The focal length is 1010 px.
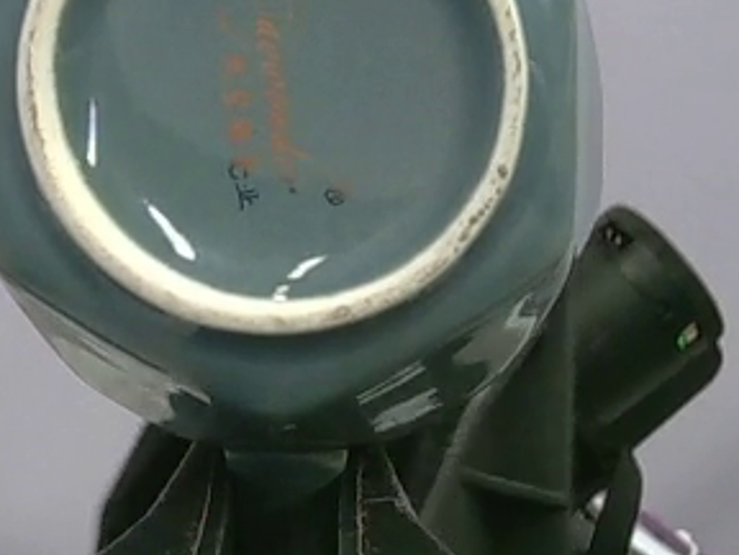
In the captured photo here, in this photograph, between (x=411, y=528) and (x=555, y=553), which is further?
(x=555, y=553)

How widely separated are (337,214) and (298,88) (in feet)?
0.040

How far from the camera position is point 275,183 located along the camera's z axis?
94 millimetres

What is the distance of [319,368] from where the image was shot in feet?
0.309

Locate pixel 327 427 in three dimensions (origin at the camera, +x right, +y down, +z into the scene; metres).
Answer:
(-0.004, 0.015, 0.102)

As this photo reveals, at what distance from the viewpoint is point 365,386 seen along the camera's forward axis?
0.315 feet

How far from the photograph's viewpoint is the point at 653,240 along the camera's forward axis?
0.315m

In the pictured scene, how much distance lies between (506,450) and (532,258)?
14.0cm

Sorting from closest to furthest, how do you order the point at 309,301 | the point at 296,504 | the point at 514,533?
1. the point at 309,301
2. the point at 296,504
3. the point at 514,533

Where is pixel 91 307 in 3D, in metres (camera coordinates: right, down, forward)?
(-0.026, 0.003, 0.094)

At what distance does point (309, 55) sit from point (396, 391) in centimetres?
3.3

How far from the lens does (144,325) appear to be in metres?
0.093

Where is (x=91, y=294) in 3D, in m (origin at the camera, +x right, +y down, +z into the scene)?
(-0.026, 0.002, 0.093)

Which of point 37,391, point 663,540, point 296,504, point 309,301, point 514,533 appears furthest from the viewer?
point 37,391

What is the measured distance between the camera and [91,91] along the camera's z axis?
94 millimetres

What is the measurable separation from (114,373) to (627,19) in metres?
0.615

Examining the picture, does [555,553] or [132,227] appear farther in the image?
[555,553]

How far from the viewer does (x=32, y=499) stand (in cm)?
78.3

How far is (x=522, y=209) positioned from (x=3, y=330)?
2.369 feet

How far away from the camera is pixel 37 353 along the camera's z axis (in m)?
0.754

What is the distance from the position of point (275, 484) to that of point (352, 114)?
0.160 feet

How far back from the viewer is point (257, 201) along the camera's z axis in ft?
0.309

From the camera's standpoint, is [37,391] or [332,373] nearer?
[332,373]
